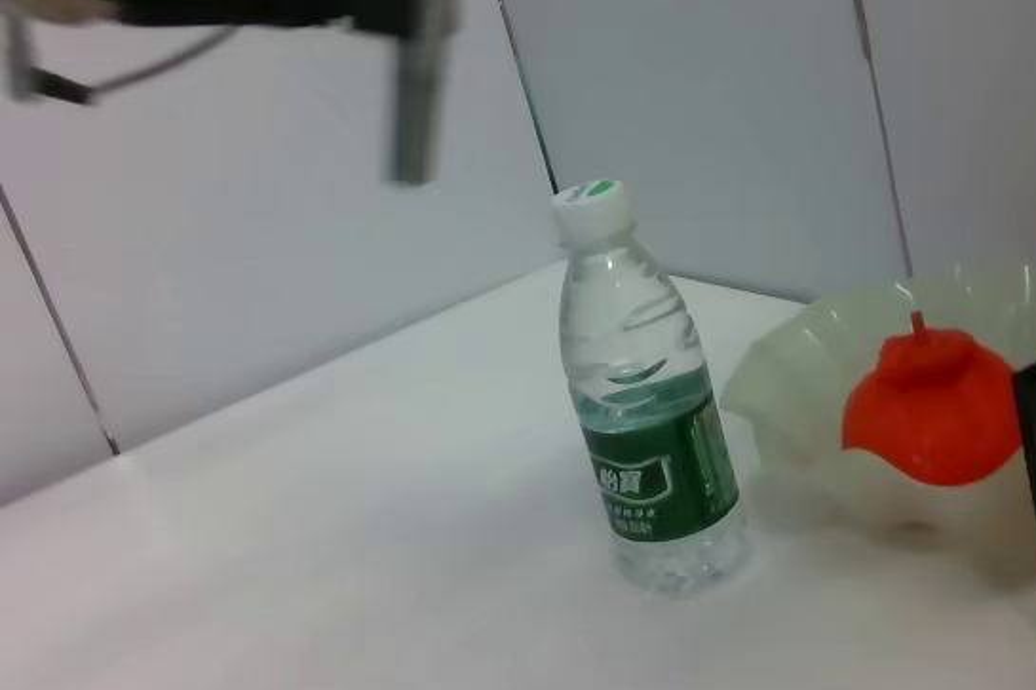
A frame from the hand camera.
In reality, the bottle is 2 in wide.
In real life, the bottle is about 7 in long.
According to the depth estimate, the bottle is 18 in from the camera.
